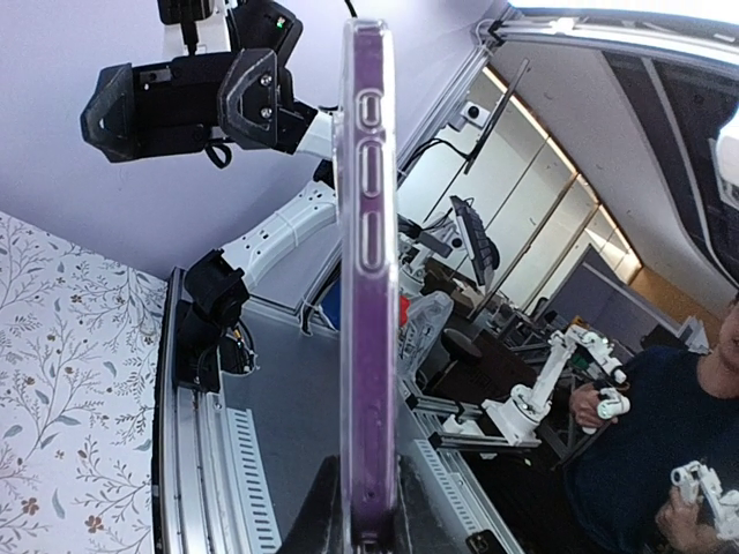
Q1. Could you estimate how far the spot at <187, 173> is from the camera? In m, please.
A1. Looks like 0.624 m.

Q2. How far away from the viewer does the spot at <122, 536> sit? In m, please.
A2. 0.258 m from the camera.

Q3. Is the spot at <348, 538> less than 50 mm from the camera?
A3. no

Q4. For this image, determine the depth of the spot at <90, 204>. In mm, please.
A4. Somewhere near 572 mm.

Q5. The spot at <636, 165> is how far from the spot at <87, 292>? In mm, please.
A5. About 4526 mm apart.

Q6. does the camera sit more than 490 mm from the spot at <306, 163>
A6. yes

